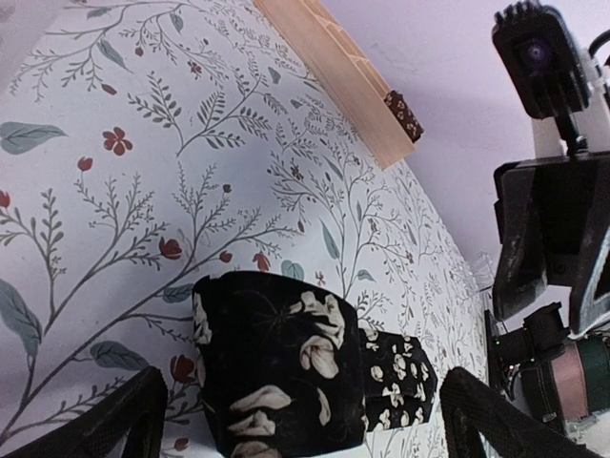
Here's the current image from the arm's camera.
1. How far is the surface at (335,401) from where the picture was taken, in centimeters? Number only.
9.6
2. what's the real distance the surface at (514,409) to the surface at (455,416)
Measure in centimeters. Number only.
2.5
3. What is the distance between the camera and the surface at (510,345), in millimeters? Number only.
452
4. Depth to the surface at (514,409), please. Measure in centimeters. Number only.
6.1
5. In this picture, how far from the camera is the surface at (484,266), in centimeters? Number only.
50.8
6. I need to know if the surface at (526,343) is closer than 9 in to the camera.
no
